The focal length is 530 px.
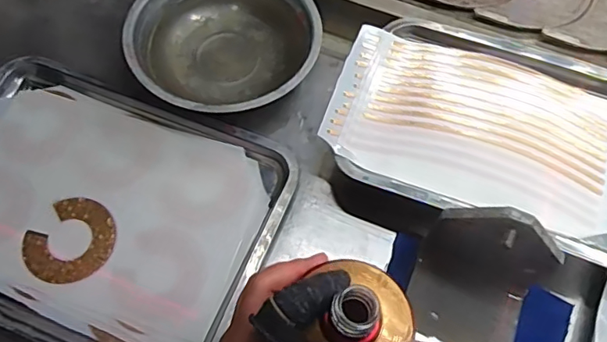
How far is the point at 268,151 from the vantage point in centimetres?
54.3

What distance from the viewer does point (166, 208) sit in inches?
20.44

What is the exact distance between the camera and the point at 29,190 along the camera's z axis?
0.525 meters

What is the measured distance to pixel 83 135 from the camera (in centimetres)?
55.0

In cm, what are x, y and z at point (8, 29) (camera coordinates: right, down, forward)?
(-35.9, -17.3, 64.8)

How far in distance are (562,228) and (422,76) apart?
193mm

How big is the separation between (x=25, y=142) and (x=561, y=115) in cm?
53.9

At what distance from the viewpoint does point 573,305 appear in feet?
1.586

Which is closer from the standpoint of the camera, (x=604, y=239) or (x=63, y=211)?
(x=604, y=239)

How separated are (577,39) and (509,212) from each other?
298mm

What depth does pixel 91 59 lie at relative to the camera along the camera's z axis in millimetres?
613

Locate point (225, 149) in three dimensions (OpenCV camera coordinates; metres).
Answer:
(-0.080, -0.022, 0.543)

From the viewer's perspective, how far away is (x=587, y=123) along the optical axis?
20.42 inches

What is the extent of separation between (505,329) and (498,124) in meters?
0.190

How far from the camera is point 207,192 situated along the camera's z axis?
20.80 inches

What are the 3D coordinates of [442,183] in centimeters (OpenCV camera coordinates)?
(12.6, 1.1, 48.2)

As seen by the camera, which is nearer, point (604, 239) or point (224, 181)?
point (604, 239)

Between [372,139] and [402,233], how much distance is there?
0.321 feet

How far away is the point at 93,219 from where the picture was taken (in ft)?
1.701

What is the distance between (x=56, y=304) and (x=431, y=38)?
449mm
